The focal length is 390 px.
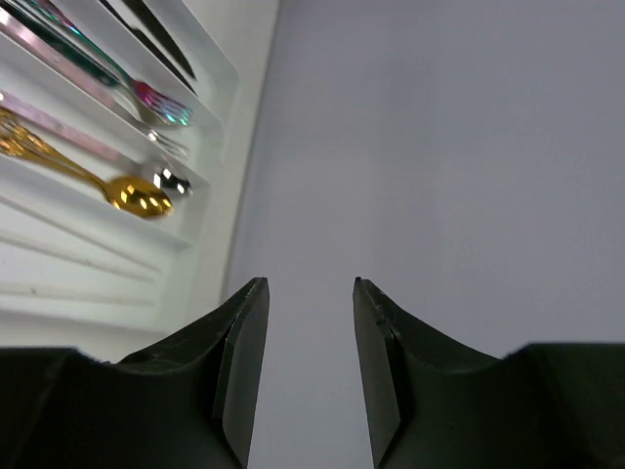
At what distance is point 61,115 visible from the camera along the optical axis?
33.2 cm

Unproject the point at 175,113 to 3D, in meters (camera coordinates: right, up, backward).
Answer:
(-0.153, 0.136, -0.437)

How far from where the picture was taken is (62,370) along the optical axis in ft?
0.11

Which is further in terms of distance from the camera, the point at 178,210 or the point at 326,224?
the point at 326,224

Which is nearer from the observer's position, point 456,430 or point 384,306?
point 456,430

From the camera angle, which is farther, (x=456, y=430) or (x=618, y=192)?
(x=618, y=192)

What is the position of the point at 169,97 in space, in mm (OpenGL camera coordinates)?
(-160, 155, -437)

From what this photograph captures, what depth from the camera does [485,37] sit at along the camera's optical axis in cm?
55.0

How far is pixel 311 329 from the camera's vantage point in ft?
1.67

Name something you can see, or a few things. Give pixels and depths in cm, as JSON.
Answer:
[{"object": "gold spoon", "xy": [137, 195], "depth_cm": 38.7}]

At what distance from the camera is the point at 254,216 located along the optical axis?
1.983 feet

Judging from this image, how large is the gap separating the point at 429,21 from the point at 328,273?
0.43 meters

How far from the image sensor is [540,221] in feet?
1.45

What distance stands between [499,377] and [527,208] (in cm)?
48.0

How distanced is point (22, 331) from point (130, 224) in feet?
0.43

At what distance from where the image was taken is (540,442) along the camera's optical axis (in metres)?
0.03

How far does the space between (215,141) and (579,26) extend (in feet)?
1.64

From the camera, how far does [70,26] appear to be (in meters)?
0.34
